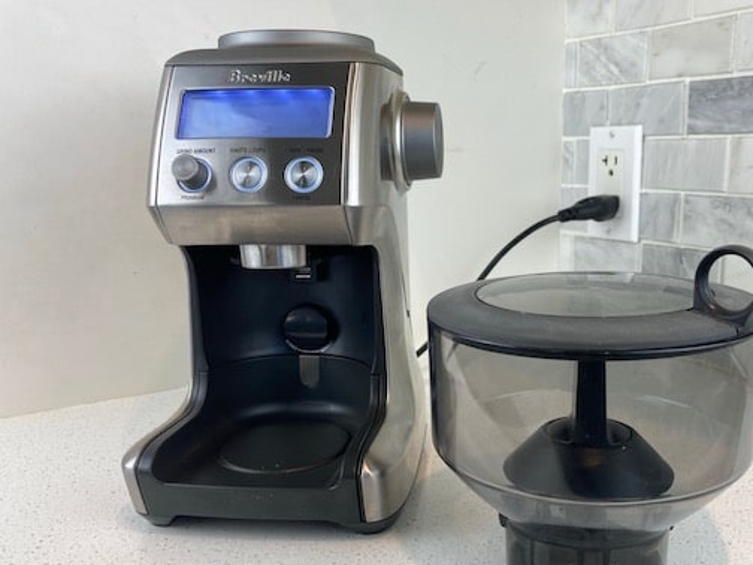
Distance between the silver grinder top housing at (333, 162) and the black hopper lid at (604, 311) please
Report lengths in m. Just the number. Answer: 0.16
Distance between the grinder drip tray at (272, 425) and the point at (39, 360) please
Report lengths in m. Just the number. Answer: 0.21
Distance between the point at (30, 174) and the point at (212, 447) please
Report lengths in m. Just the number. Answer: 0.24
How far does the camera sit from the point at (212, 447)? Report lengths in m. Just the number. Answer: 0.64
